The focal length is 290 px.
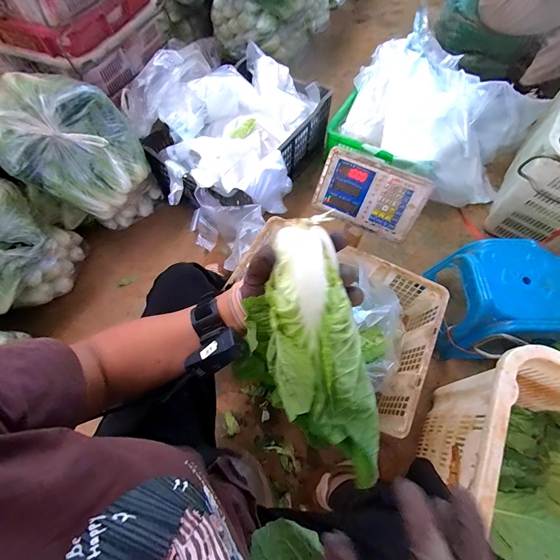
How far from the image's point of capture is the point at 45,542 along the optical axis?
164mm

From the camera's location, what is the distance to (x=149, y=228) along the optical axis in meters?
1.05

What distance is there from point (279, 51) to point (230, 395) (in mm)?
1550

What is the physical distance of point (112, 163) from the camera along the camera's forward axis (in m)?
0.79

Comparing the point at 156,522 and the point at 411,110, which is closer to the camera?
the point at 156,522

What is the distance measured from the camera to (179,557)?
0.647 ft

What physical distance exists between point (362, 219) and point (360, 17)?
167.9 centimetres

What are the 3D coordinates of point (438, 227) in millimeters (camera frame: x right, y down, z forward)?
(573, -189, 1042)

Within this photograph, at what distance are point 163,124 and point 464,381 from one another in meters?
1.14

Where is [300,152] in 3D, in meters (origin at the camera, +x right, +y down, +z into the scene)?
(0.077, -0.482, 1.088)

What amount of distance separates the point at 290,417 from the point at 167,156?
3.020 feet

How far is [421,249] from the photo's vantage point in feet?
3.30

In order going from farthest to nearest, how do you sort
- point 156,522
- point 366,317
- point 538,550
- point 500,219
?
1. point 500,219
2. point 538,550
3. point 366,317
4. point 156,522

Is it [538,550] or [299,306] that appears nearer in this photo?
[299,306]

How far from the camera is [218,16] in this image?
4.321 ft

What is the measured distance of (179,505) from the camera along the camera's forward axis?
8.49 inches

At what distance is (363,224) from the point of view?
0.70 metres

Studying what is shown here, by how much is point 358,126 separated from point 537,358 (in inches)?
36.77

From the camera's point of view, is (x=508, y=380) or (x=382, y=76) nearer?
(x=508, y=380)

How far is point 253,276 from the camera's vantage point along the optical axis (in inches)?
12.09

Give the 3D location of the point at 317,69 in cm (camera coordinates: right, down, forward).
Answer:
(18.4, -103.6, 142.1)

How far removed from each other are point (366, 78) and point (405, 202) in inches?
30.59

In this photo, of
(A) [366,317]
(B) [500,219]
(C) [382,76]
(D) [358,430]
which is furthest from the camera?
(C) [382,76]
